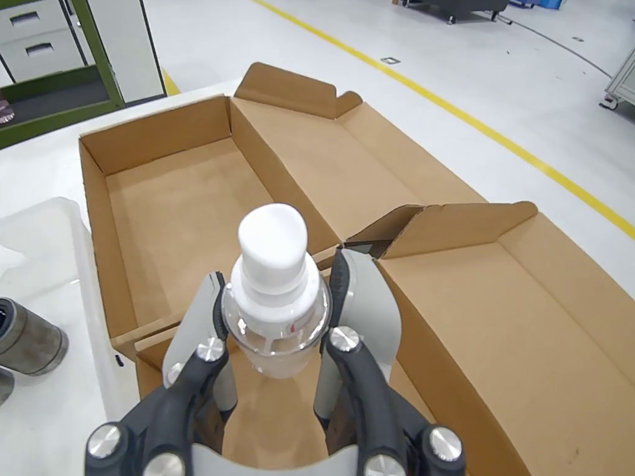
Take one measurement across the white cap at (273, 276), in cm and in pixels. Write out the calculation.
True span ≈ 3.4 cm
Edges: (256, 209), (286, 323)
Span in the image = √((286 - 256)² + (323 - 209)²) = 118 px
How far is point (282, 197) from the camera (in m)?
0.365
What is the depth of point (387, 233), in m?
0.269
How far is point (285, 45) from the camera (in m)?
2.260
